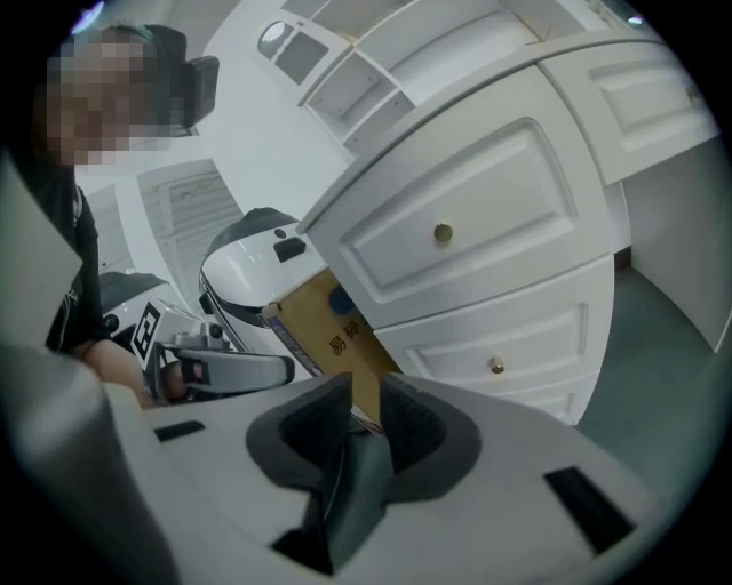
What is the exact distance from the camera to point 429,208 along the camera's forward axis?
0.584 ft

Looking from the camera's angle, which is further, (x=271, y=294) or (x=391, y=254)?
(x=271, y=294)

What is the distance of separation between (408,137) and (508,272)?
188 mm

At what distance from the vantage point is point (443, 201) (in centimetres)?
16.7

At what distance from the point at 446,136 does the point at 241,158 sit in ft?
4.906

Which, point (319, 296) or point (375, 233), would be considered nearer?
point (375, 233)

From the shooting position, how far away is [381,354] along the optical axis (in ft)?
1.470

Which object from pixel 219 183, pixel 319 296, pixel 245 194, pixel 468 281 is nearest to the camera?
pixel 468 281

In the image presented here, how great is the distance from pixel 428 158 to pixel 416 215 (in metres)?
0.064

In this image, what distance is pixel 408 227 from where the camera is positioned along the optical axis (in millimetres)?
200

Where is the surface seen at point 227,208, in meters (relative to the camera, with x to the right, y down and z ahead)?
(-1.914, -1.116, 1.861)

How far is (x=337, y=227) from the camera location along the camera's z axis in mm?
245

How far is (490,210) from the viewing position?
5.86 inches

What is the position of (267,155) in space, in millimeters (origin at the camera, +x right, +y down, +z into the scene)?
(-615, -829, 822)

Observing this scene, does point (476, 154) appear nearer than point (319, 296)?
Yes

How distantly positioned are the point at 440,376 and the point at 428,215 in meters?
0.293

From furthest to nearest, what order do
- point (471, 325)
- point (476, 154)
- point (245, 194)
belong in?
point (245, 194), point (471, 325), point (476, 154)

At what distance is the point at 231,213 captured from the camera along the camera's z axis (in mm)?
1923

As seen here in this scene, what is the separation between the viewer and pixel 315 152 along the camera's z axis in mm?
709

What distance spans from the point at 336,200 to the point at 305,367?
1.367 feet

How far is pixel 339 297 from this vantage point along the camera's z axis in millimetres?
406

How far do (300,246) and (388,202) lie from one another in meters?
0.624

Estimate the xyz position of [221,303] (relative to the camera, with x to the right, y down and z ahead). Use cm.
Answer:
(-60.9, 5.8, 59.9)
